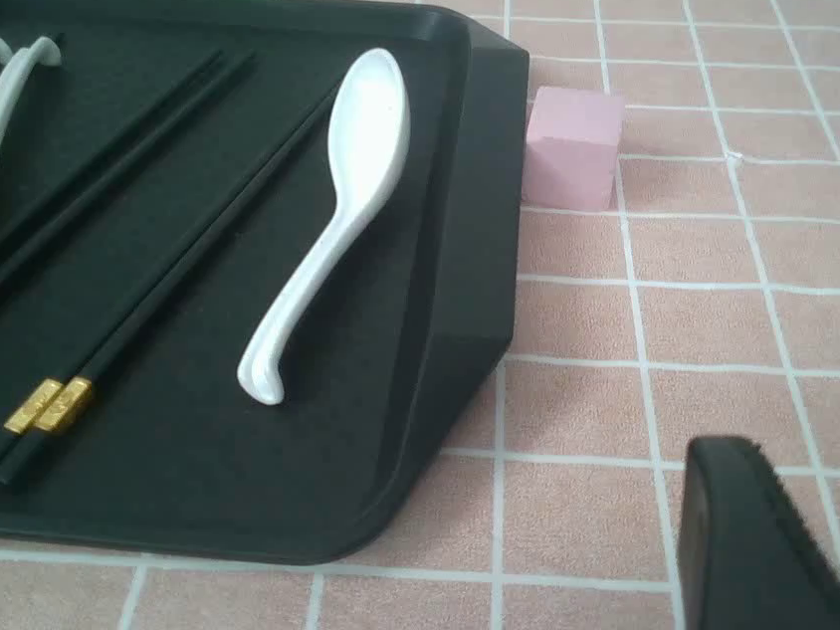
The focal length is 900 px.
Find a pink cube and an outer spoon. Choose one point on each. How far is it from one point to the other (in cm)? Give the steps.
Pink cube: pixel (571, 146), depth ≈ 35.1 cm
Outer spoon: pixel (347, 202), depth ≈ 34.4 cm
Difference in the image plane ≈ 8.9 cm
Depth difference = 35.1 − 34.4 = 0.7 cm
Distance = √(difference in the image plane² + depth difference²) = √(8.9² + 0.7²) = 8.9 cm
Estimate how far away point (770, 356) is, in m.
0.32
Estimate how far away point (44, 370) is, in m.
0.30
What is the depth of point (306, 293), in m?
0.31
